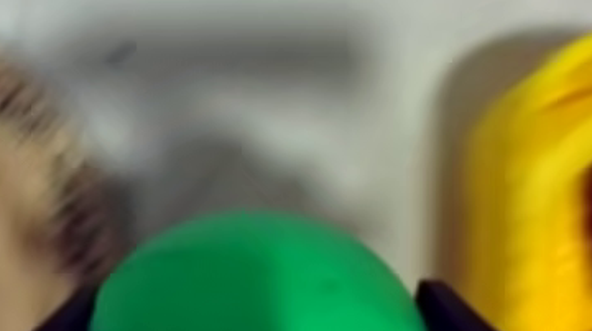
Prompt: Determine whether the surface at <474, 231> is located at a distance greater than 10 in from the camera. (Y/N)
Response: Y.

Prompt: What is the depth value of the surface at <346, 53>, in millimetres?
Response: The camera is 330 mm from the surface at <346, 53>.

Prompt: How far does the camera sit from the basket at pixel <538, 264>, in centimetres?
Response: Around 34.1 cm.

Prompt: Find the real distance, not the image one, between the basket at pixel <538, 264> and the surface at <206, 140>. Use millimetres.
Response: Straight line: 196 mm.

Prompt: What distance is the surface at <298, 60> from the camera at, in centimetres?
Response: Around 32.7 cm.

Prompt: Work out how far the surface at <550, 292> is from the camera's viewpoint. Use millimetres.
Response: Approximately 341 mm.

